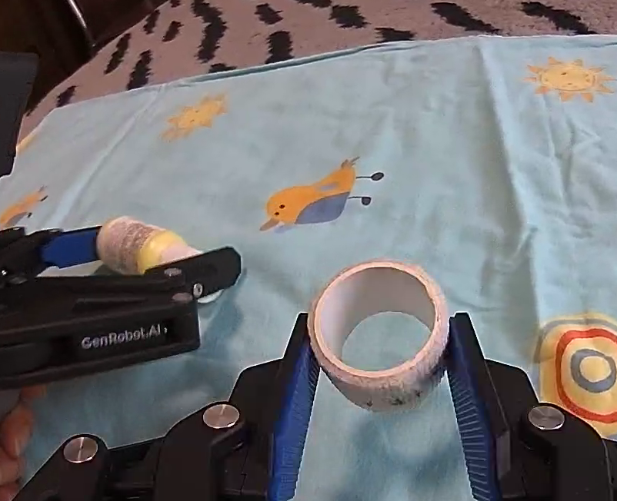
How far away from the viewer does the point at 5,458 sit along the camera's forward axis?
0.478ft

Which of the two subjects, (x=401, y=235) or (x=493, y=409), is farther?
(x=401, y=235)

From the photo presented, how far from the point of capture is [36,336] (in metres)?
0.116

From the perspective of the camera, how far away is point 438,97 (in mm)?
280

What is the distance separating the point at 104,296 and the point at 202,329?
64 millimetres

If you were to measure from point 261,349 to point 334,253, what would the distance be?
0.055 m

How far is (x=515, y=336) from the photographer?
15.2 centimetres

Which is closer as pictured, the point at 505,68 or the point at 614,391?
the point at 614,391

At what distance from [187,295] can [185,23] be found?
641mm

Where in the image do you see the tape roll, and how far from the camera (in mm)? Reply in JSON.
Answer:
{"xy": [379, 346], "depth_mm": 170}

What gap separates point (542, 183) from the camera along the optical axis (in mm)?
195

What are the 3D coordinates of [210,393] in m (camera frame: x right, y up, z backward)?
(-0.040, -0.057, -0.180)

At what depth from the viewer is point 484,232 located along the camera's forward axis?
190 mm

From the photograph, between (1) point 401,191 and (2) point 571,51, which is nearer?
(1) point 401,191

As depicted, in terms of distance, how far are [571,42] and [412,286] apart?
0.927 ft

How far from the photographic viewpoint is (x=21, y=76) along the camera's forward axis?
0.361 ft

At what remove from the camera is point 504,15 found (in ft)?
1.166

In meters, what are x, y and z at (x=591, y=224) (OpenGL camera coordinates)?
(0.116, 0.009, -0.170)
